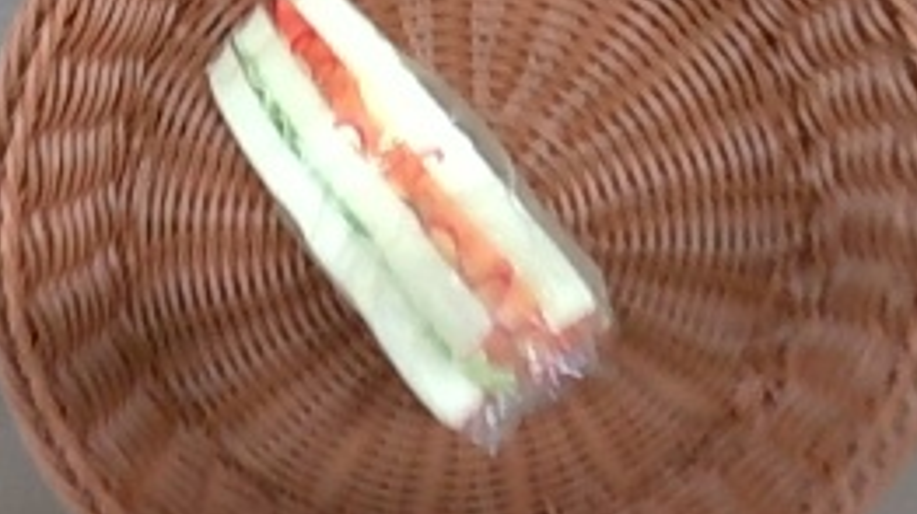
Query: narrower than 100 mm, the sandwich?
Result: yes
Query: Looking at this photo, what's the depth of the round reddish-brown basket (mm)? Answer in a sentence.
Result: It's roughly 413 mm from the lens.
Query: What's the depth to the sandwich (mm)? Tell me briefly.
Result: Approximately 352 mm.
